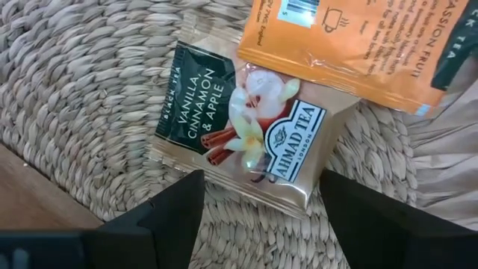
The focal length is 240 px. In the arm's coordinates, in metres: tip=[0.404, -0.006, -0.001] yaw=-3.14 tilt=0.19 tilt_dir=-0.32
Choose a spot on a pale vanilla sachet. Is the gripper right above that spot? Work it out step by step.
Pale vanilla sachet: pixel (251, 123)
Spot straight below the gripper: (263, 176)
Offset right in the picture ≈ -0.005 m
Offset up in the picture ≈ 0.026 m
Picture right, in the arm's axes = (cos(yaw), sin(yaw)) = (cos(-3.14), sin(-3.14)) = (-1.000, -0.002)
Picture up, in the arm's axes = (-sin(yaw), cos(yaw)) = (0.002, -1.000)
Move = offset right × picture right + offset up × picture up = -0.005 × (-1.000, -0.002) + 0.026 × (0.002, -1.000) = (0.005, -0.026) m
New position = tip + move = (0.404, -0.006) + (0.005, -0.026) = (0.409, -0.032) m
Distance to move = √(0.005² + (-0.026)²) = 0.026 m
Lined up (within 0.02 m)? 0.026 ≥ 0.02, so no
